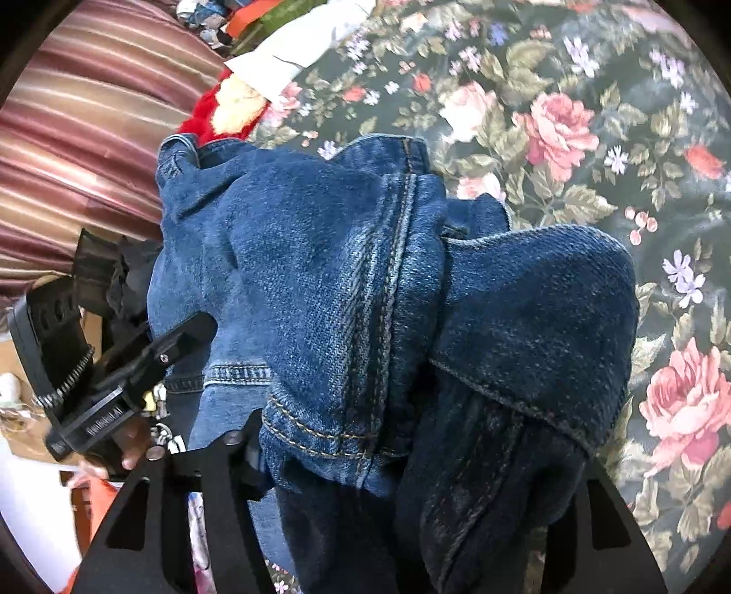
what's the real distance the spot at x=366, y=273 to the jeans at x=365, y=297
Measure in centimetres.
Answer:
0.6 cm.
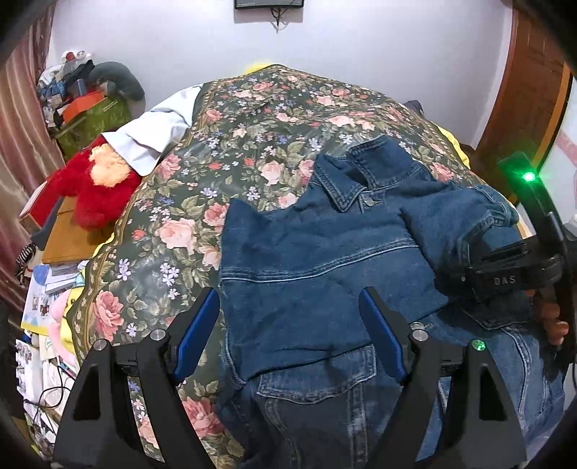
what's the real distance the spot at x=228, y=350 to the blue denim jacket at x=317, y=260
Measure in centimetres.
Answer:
15.0 cm.
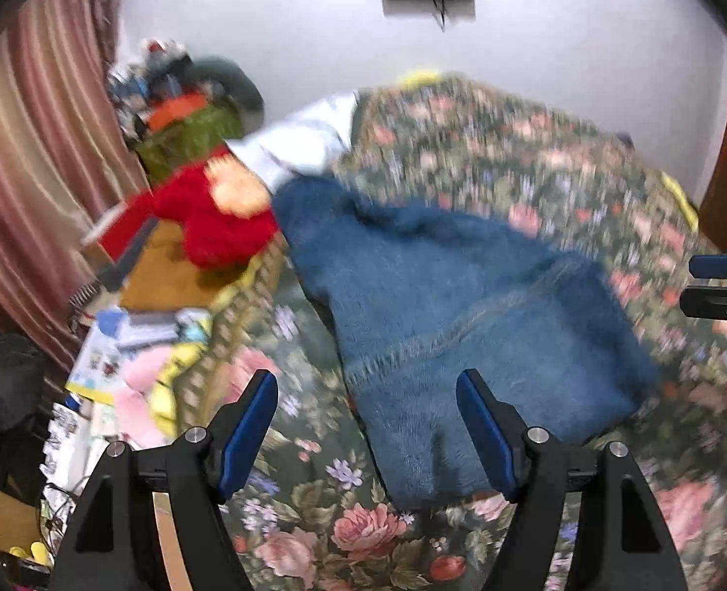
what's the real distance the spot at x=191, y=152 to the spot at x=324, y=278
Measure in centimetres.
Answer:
135.1 cm.
